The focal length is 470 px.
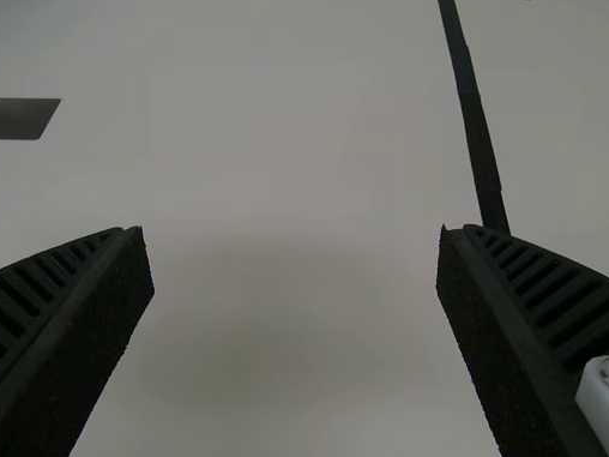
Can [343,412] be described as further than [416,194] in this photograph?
No

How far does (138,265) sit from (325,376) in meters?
0.165

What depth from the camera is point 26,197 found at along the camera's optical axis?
330 mm

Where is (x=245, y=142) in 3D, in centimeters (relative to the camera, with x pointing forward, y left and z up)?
(36.1, 4.5, 6.6)

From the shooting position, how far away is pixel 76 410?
0.095 m

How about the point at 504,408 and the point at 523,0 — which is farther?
the point at 523,0

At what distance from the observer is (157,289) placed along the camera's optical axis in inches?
11.47

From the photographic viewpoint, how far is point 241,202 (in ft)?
1.082

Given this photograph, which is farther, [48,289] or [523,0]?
[523,0]

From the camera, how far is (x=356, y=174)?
0.344 metres

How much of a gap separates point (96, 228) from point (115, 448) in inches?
5.45

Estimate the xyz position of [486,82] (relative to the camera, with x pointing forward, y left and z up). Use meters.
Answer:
(0.404, -0.161, 0.130)

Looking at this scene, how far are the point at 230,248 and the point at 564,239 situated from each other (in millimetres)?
226

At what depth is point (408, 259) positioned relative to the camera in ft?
0.999

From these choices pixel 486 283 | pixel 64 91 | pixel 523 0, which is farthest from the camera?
pixel 523 0

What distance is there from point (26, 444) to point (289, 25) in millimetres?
438

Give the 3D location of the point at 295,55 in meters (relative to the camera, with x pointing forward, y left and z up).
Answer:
(0.422, 0.008, 0.157)

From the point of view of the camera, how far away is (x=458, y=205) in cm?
32.9

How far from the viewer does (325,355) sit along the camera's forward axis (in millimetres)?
272

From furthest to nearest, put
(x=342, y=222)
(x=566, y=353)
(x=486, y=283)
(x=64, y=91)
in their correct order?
(x=64, y=91), (x=342, y=222), (x=486, y=283), (x=566, y=353)

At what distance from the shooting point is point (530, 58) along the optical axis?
16.67 inches

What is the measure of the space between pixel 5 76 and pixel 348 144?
0.298 meters

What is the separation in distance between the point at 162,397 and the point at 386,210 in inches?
7.15
